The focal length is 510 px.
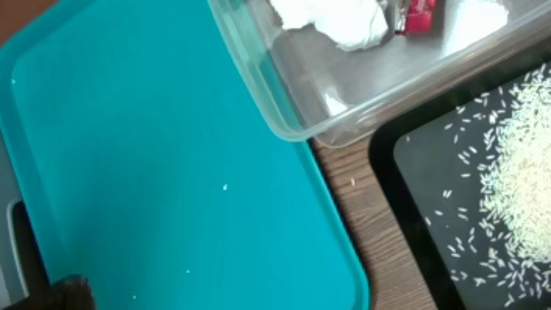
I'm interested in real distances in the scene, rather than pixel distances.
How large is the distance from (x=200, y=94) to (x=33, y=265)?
241 mm

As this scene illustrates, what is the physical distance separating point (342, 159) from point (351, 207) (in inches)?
1.59

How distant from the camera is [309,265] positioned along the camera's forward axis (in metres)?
0.43

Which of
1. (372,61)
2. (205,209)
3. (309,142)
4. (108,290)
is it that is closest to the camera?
(372,61)

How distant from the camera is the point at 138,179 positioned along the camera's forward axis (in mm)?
509

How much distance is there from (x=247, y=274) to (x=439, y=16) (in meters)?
0.27

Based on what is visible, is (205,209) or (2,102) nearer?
(205,209)

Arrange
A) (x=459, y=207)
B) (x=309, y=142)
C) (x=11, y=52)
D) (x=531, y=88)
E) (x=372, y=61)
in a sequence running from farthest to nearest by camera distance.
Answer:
(x=11, y=52), (x=309, y=142), (x=372, y=61), (x=459, y=207), (x=531, y=88)

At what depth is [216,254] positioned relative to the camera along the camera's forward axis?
47.1 cm

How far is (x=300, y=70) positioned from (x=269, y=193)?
11.0 cm

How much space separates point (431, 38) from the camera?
383mm

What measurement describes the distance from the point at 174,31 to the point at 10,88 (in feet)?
0.70

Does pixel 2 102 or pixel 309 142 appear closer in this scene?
pixel 309 142

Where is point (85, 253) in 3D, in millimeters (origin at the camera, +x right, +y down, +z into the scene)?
(-186, 96, 536)

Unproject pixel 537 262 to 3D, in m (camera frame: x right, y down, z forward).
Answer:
(0.190, 0.078, 0.352)

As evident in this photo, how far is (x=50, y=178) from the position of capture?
55.7cm

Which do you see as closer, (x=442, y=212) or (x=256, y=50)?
(x=442, y=212)

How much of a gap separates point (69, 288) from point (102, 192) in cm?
45.4

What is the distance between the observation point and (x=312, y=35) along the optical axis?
42.5cm

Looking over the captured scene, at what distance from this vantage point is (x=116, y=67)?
522mm

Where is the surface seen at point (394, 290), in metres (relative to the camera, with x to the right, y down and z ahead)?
(0.095, 0.108, 0.402)

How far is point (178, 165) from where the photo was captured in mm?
488

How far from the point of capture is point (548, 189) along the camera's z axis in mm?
347
